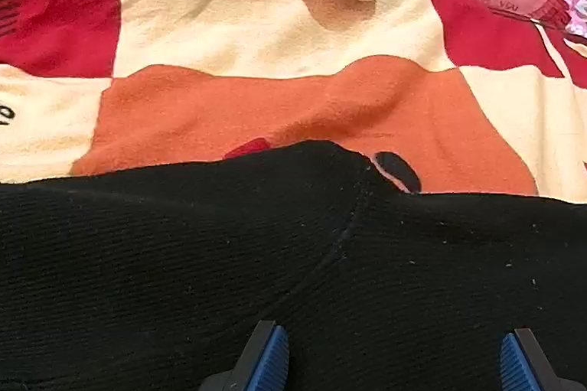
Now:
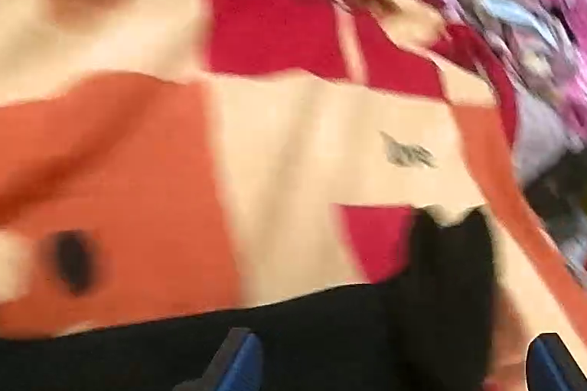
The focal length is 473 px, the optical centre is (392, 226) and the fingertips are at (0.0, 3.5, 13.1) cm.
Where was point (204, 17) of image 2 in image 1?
[440, 26]
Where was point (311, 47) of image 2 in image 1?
[527, 52]
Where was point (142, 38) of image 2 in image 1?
[397, 37]
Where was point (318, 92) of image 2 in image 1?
[543, 84]
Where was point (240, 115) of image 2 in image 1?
[493, 94]
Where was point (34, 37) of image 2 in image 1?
[302, 31]
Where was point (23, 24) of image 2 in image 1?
[290, 21]
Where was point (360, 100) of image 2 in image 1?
[573, 94]
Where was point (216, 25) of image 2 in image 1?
[449, 33]
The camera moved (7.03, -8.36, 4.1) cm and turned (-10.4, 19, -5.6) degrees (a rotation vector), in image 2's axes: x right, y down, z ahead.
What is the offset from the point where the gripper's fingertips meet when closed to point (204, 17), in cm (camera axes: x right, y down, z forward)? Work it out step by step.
Same point in image 1: (440, 26)
Lens distortion: too large to triangulate
Estimated depth: about 27.3 cm
Right of the camera: about -12.4 cm
Down from the camera: about -13.8 cm
From the fingertips = (right, down, depth) - fingertips = (-12.4, -13.8, 27.3) - (0.0, 3.5, 13.1) = (-12.4, -17.3, 14.2) cm
Between the fingers? no
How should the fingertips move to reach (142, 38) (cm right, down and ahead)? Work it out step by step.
Same point in image 1: (397, 37)
Lens distortion: too large to triangulate
Estimated depth: about 24.2 cm
Right of the camera: about -15.2 cm
Down from the camera: about -11.4 cm
From the fingertips = (right, down, depth) - fingertips = (-15.2, -11.4, 24.2) - (0.0, 3.5, 13.1) = (-15.2, -14.9, 11.1) cm
Between the fingers? no
